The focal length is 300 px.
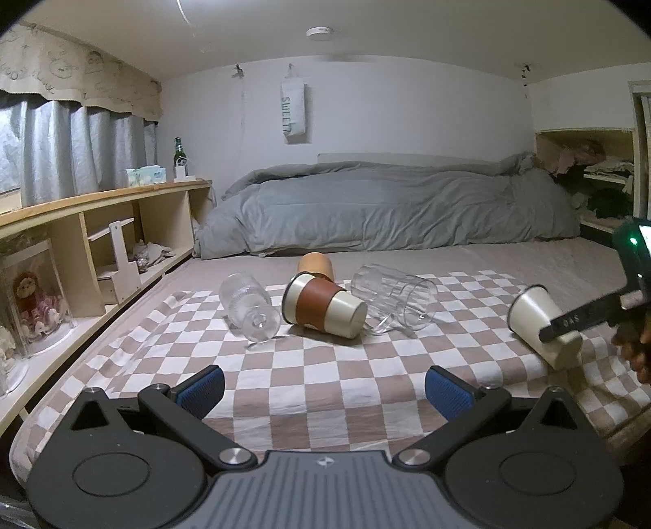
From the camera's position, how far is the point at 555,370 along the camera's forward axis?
316 millimetres

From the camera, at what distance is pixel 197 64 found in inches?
43.17

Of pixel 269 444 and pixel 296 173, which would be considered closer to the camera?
pixel 269 444

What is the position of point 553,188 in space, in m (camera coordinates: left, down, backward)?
(-1.245, -0.588, -1.223)

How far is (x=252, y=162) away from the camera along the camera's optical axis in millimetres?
1418

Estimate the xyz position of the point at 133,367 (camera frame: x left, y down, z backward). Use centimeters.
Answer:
(27.0, 10.0, -35.9)

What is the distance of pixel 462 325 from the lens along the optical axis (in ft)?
1.405

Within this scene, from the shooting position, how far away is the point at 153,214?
1.140 meters

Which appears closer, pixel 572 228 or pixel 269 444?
pixel 269 444

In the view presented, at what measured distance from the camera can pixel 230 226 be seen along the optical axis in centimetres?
111.5

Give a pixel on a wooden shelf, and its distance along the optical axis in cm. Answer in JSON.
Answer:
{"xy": [101, 228], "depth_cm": 59.9}

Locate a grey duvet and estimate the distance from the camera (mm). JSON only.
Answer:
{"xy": [387, 208], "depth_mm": 1190}

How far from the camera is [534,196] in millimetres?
1240

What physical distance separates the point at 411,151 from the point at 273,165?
28.76 inches

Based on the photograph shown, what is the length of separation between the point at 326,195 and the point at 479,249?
0.669 meters

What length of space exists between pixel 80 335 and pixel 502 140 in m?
2.079

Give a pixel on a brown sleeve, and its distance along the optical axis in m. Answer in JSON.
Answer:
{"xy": [324, 307], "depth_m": 0.407}

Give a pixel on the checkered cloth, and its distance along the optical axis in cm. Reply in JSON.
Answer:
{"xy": [309, 366], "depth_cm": 36.3}

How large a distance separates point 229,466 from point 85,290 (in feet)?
2.382

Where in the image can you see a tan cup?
[315, 265]

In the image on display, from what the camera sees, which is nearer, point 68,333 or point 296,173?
point 68,333

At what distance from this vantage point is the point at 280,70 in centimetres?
122.9
